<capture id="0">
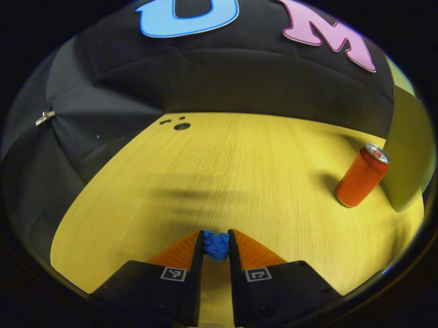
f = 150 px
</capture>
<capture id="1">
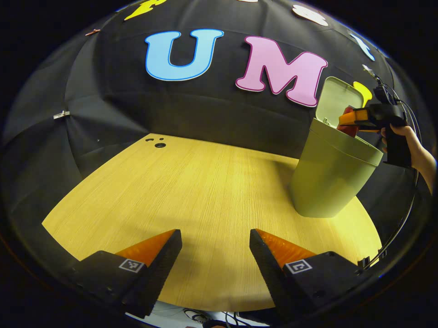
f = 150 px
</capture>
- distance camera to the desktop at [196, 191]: 0.427 m.
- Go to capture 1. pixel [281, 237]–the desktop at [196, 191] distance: 0.286 m.
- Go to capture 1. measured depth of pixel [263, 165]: 0.637 m.
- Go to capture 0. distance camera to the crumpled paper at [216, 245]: 0.113 m.
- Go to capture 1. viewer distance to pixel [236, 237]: 0.299 m.
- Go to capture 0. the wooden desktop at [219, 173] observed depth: 0.276 m.
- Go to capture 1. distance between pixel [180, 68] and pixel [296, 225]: 0.755 m.
